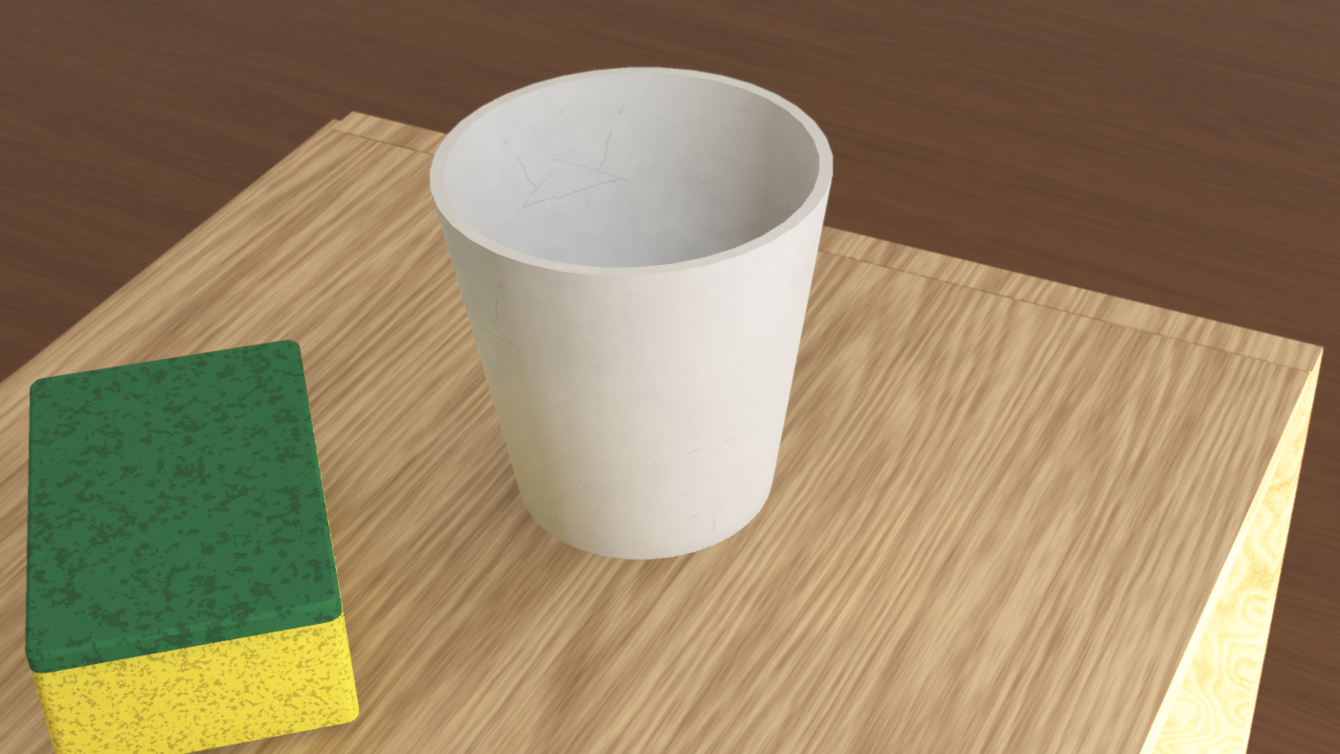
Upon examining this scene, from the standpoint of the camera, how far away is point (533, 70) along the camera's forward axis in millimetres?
2046

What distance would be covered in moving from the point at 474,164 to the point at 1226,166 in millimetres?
1482

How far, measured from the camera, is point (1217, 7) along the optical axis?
211.0 cm

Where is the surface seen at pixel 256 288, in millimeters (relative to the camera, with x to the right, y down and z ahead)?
(-118, -25, 596)

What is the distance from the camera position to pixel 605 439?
0.470m

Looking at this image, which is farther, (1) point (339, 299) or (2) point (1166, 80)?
(2) point (1166, 80)

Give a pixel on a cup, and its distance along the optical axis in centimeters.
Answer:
(645, 353), 45.0 centimeters

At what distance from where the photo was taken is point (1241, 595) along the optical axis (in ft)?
1.971

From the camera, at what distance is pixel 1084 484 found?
0.515m

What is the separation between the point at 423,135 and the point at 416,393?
0.136m

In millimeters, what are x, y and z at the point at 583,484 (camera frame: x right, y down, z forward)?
(-20, 25, 483)

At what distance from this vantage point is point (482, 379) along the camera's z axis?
55.8 cm

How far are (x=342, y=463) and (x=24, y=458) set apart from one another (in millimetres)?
82

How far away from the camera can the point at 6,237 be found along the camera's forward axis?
5.999 feet

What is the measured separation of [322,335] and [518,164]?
10.3cm

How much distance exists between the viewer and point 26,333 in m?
1.710

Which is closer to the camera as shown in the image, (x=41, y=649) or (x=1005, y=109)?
(x=41, y=649)

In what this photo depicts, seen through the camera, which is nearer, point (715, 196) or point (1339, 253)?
point (715, 196)
